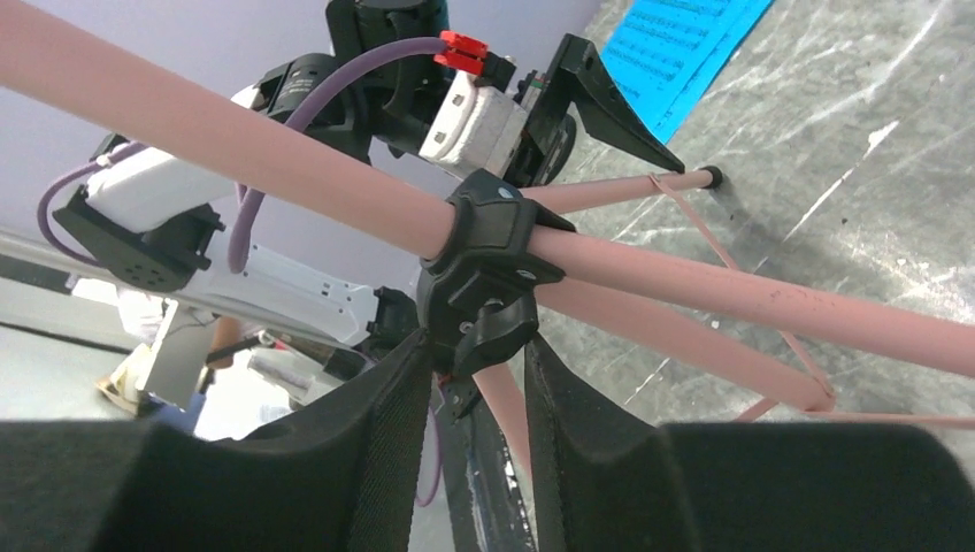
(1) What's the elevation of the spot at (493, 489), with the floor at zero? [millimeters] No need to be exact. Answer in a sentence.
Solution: Measured up from the floor, the spot at (493, 489) is at 0 mm.
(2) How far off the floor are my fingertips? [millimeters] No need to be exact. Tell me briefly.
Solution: The tool tip's height over the floor is 252 mm.
